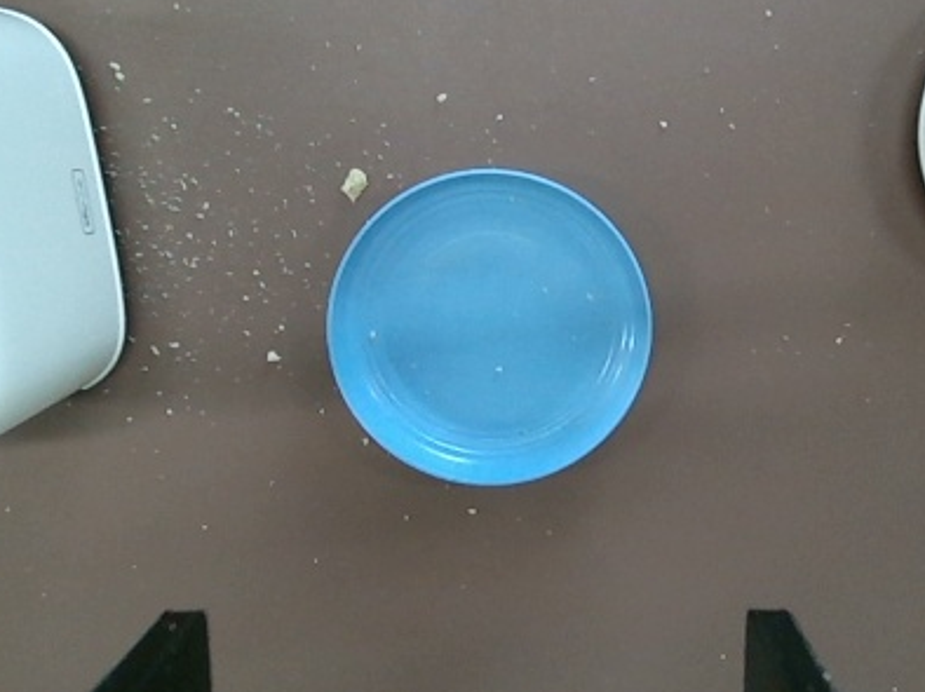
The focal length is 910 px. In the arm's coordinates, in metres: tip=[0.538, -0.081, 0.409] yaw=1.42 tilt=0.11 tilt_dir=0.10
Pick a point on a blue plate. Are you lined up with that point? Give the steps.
Blue plate: pixel (491, 301)
Spot straight below the gripper: (503, 257)
Error right in the picture ≈ -0.008 m
Error up in the picture ≈ -0.028 m
Picture right, in the arm's axes = (cos(yaw), sin(yaw)) = (cos(1.42), sin(1.42)) = (0.150, 0.989)
Picture up, in the arm's axes = (-sin(yaw), cos(yaw)) = (-0.989, 0.150)
Move = error right · picture right + error up · picture up = -0.008 · (0.150, 0.989) + (-0.028) · (-0.989, 0.150) = (0.026, -0.012) m
Target = tip + move = (0.538, -0.081) + (0.026, -0.012) = (0.564, -0.093) m
Distance to move = √(0.026² + (-0.012)²) = 0.029 m
Lined up (within 0.02 m)? 0.029 ≥ 0.02, so no
